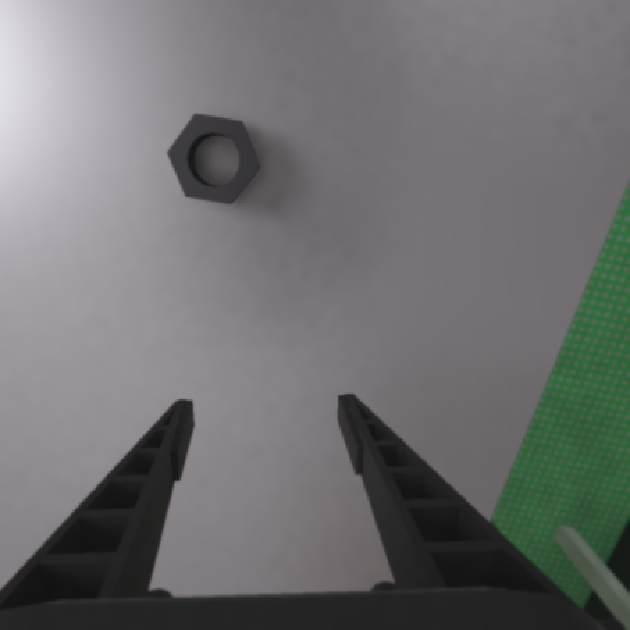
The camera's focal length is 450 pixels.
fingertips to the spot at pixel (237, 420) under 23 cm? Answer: Yes.
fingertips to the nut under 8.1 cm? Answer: No.
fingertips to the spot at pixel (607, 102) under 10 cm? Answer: No.
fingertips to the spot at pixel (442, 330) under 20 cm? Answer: Yes.
